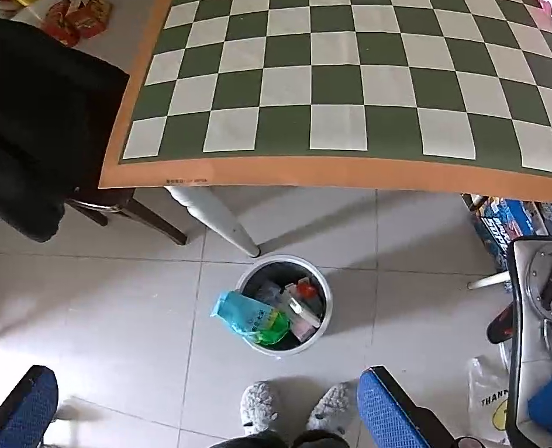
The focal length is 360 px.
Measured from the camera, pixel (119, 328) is 117.8 centimeters away.
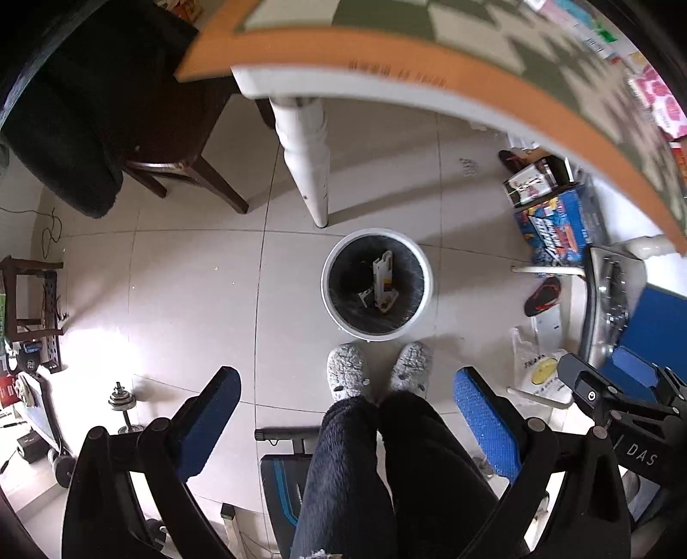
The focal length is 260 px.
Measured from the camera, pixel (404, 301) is 65.5 centimeters away.
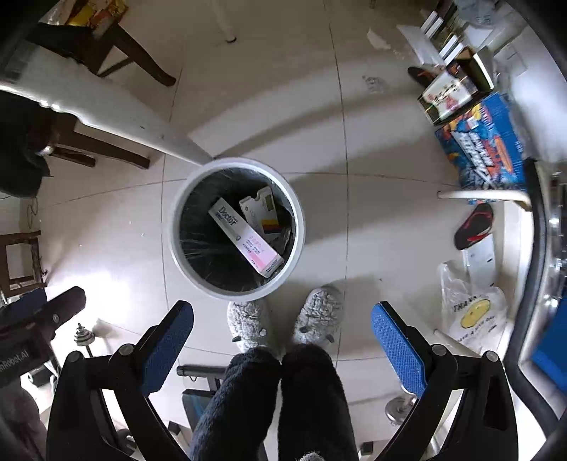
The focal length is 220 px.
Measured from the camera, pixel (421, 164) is 54.5 centimeters away.
